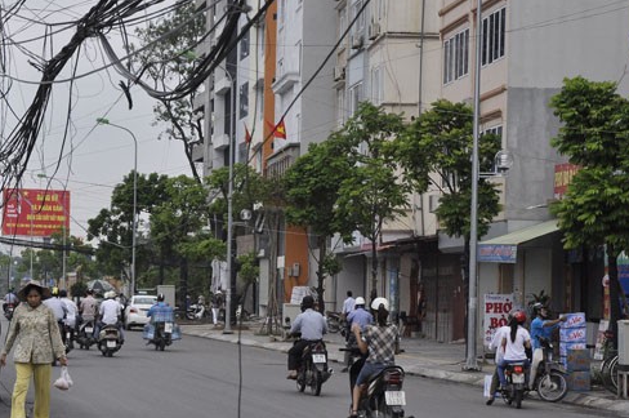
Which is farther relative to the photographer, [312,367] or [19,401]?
[312,367]

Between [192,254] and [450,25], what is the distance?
2860cm

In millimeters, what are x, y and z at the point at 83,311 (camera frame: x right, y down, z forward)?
(-6351, 2814, 39244)

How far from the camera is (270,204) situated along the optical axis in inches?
2261

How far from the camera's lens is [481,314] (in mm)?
43114

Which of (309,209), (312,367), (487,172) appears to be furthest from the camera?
(309,209)

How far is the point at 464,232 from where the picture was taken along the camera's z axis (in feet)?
116

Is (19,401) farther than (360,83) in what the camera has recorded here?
No

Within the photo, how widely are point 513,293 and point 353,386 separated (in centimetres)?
2151

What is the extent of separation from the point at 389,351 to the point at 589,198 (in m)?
10.4

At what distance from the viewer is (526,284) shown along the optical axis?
4120 centimetres

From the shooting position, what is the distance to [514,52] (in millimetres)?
40923

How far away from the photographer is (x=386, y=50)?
171ft

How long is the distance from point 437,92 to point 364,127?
521cm

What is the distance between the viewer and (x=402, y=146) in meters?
36.3

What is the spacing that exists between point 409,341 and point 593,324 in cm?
1140

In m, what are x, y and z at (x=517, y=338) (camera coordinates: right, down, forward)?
(3.23, 2.06, 22.97)

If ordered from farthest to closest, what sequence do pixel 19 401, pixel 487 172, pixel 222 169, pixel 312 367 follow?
pixel 222 169 > pixel 487 172 > pixel 312 367 > pixel 19 401

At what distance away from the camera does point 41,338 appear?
16.7 m

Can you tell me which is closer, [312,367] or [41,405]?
[41,405]

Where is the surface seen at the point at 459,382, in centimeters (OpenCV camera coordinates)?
(305, 365, 3033)

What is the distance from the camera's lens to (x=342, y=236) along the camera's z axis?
4805 cm

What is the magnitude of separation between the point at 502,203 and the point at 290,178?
37.3 feet
